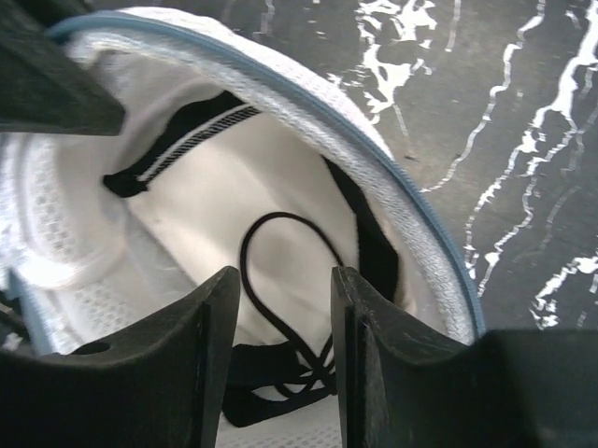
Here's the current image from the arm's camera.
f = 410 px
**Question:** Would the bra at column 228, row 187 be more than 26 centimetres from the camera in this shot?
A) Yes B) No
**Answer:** B

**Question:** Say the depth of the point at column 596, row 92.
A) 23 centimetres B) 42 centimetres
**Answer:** A

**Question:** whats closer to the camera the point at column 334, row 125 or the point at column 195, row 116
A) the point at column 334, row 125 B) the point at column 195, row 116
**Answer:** A

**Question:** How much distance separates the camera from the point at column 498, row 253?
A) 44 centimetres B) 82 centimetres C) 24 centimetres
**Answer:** C

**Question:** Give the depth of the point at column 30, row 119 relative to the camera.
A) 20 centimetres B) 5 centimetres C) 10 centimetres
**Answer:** C

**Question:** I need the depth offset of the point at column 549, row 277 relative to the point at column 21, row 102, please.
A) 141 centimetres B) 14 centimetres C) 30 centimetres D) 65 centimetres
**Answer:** B

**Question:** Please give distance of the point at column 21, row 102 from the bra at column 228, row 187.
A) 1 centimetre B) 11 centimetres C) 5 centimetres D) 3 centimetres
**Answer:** B

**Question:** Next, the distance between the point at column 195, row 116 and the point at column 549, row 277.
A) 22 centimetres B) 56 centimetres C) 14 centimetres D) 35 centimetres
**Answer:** A

